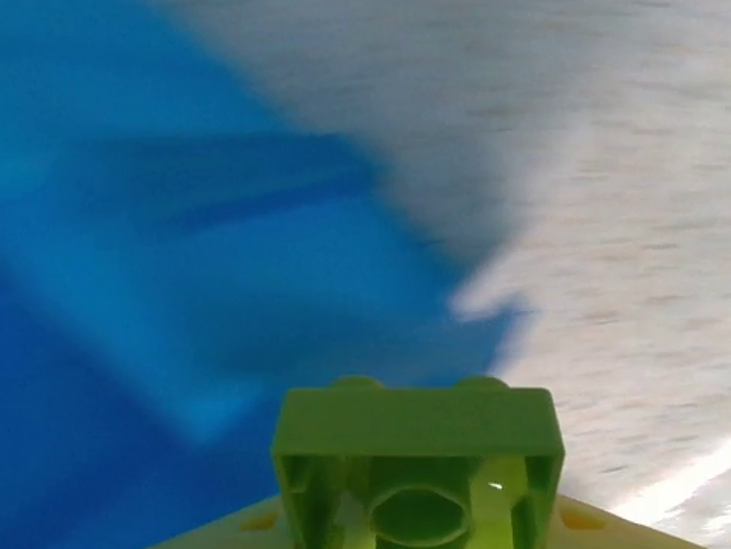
3D dist the spot at pixel 651,282 to the lime-green studded plastic brick at pixel 417,499 - 117 mm.
3D dist the spot at pixel 210,540 to the spot at pixel 193,252 - 153 mm.
3D dist the spot at pixel 137,505 to the spot at pixel 555,108 - 184 mm.
3D dist the spot at pixel 432,243 to the spot at pixel 208,257 - 82 mm.
the lime-green studded plastic brick at pixel 417,499 range from camera - 71 mm.
